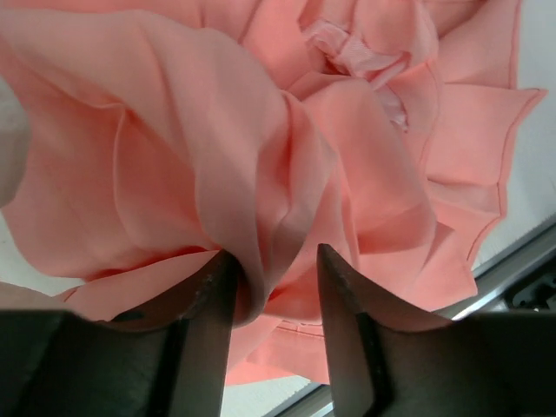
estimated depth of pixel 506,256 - 33.1 centimetres
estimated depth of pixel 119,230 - 17.9 centimetres
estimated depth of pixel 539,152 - 30.9 centimetres
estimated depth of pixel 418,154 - 25.1 centimetres
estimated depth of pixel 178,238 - 17.1 centimetres
